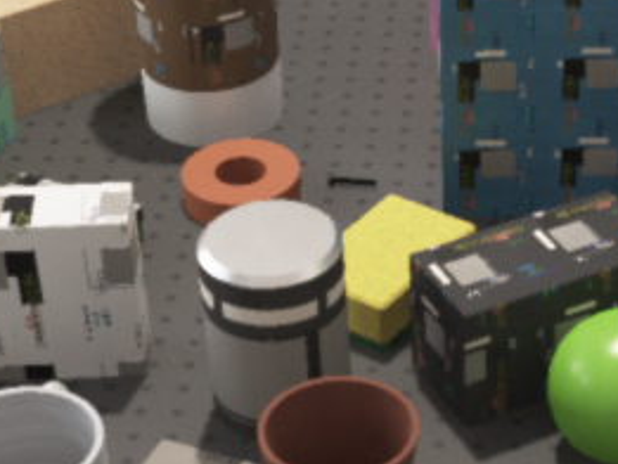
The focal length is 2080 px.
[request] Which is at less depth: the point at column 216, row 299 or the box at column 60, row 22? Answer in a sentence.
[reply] Comparing how far the point at column 216, row 299 and the box at column 60, row 22 are from the camera, the nearer is the point at column 216, row 299.
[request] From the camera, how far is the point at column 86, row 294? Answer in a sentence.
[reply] The z-distance from the camera to the point at column 86, row 294 is 1.11 metres.
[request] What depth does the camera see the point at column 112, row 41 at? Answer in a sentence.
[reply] The z-distance from the camera to the point at column 112, row 41 is 1.37 metres.
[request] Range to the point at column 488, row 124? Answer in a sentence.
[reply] Judging by eye, the point at column 488, row 124 is 1.21 metres from the camera.
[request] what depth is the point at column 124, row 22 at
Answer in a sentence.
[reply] The point at column 124, row 22 appears at a camera distance of 1.37 metres.
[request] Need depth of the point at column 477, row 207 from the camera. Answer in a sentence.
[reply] The estimated depth of the point at column 477, row 207 from the camera is 1.24 metres.
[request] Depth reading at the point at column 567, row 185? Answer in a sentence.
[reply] The camera is separated from the point at column 567, row 185 by 1.23 metres.
